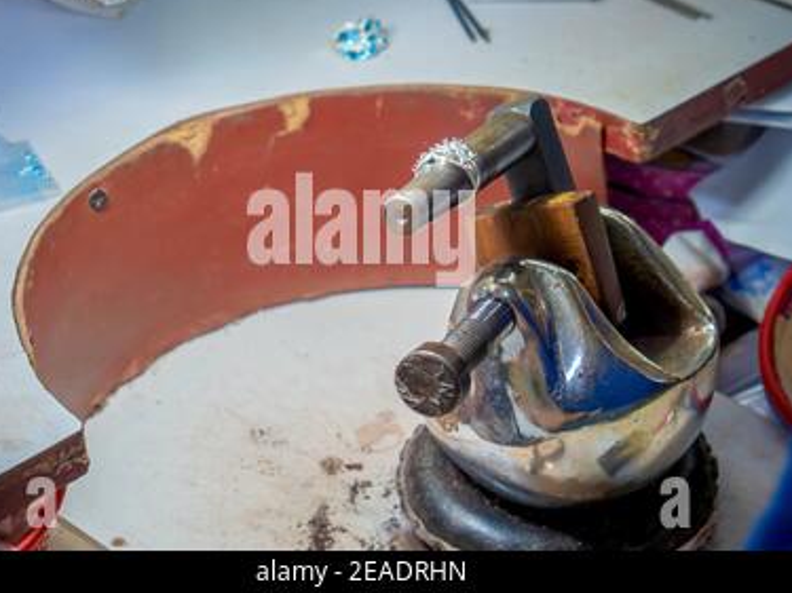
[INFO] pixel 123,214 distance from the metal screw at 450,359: 33.1 cm
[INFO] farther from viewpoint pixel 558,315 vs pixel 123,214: Pixel 123,214
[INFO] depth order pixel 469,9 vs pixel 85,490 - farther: Pixel 469,9
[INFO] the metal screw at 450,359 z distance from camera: 89.0 cm
